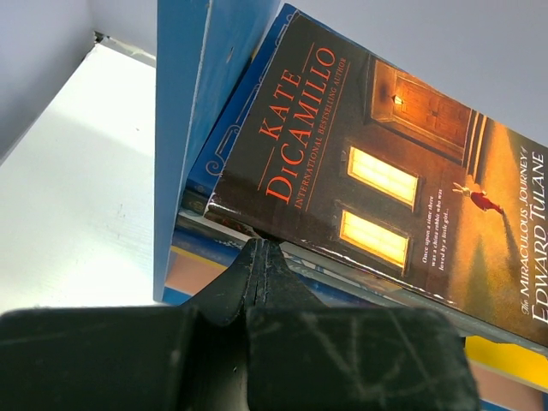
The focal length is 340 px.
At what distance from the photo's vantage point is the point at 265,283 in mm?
94

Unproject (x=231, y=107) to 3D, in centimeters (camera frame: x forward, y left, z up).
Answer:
(15.8, 2.1, 4.9)

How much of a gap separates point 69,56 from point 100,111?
0.114 meters

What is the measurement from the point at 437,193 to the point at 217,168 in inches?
4.38

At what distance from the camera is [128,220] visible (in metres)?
0.475

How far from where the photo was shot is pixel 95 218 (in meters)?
0.461

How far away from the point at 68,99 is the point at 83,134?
0.066m

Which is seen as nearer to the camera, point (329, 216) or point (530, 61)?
point (329, 216)

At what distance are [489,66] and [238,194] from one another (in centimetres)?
44.8

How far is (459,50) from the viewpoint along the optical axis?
0.424 m

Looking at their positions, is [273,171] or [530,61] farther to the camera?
[530,61]

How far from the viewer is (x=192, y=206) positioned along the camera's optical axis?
0.153 m

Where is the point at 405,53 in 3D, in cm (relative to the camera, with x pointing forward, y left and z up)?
(44.7, -17.3, 21.1)

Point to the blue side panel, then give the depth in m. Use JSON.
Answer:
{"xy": [184, 128], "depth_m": 0.104}

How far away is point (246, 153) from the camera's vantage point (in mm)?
146

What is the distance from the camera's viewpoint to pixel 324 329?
1.30 inches

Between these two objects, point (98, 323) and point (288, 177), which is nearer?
point (98, 323)

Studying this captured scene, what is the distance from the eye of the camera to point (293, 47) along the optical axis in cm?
17.3
